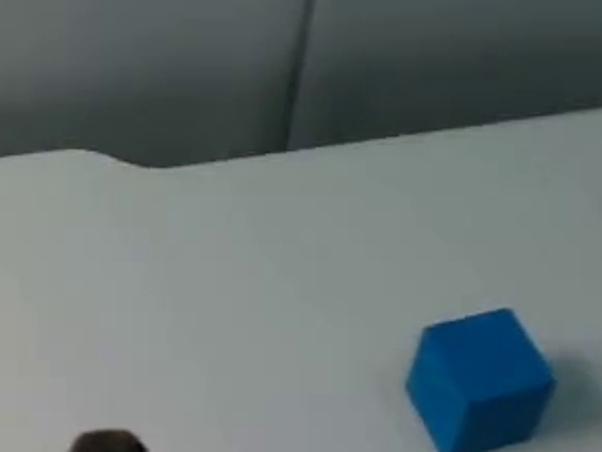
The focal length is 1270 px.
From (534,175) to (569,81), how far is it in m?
0.157

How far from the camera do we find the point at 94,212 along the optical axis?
0.751 m

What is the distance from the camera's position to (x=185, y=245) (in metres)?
0.741

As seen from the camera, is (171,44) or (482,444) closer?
(482,444)

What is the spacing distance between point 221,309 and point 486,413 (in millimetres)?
159

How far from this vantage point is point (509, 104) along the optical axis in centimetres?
94.5

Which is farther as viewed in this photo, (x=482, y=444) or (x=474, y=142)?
(x=474, y=142)

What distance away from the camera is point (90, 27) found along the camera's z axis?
31.02 inches

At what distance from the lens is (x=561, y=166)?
0.825 meters

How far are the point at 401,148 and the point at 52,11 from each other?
23.8 cm

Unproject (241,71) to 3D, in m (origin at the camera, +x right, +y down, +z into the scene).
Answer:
(-0.039, -0.104, 0.849)

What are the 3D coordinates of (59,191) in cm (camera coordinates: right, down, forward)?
(-14.6, -2.0, 75.9)

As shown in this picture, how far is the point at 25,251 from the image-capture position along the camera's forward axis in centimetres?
72.2

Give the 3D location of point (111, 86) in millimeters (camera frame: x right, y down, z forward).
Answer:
(-125, -92, 828)

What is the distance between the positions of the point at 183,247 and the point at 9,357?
0.125m

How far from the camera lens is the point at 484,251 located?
2.505 feet

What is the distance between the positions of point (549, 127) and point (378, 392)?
26.0 cm

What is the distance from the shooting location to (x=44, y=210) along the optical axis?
2.453 ft

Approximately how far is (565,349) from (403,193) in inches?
5.53

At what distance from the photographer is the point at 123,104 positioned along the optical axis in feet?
2.763
